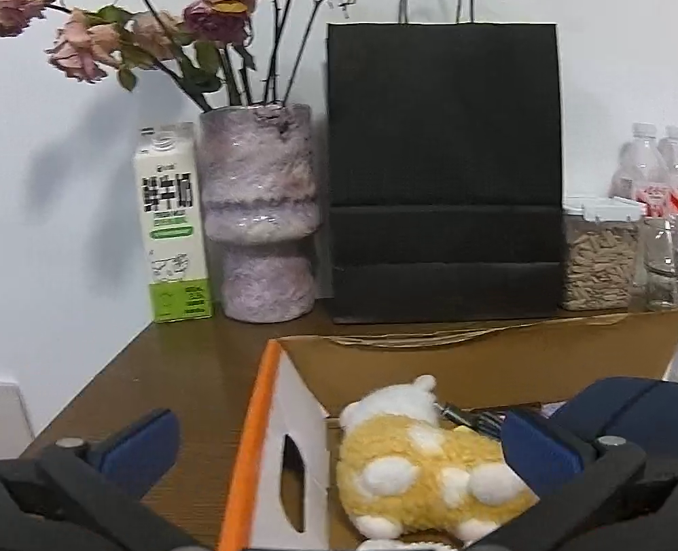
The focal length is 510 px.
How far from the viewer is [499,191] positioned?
1.698 ft

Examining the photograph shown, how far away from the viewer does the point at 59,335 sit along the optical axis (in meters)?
0.72

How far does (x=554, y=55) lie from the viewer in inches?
18.45

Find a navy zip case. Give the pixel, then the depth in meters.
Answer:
(665,416), 0.211 meters

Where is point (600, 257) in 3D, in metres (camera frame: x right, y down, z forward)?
(0.301, -0.022, 0.532)

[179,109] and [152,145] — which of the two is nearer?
[152,145]

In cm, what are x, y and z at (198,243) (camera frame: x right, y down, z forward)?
(-16.3, -3.7, 57.5)

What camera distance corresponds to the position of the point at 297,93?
0.60 meters

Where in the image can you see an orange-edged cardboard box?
[271, 369]

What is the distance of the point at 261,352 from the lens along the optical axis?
0.49 metres

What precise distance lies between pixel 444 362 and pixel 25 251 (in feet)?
2.21

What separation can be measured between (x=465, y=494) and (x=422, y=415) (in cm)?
6.3

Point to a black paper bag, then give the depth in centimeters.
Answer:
[444, 172], 52.1 centimeters

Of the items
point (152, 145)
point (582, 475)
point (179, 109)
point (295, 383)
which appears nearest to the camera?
point (582, 475)

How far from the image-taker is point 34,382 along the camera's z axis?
2.468 ft

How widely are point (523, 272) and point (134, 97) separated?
0.55 m

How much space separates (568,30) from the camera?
1.850 ft

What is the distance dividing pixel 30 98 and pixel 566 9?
771 mm

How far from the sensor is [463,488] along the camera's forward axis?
0.22 meters

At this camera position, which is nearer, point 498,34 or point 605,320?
point 605,320

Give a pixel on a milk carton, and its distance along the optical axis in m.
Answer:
(172, 223), 0.564 m
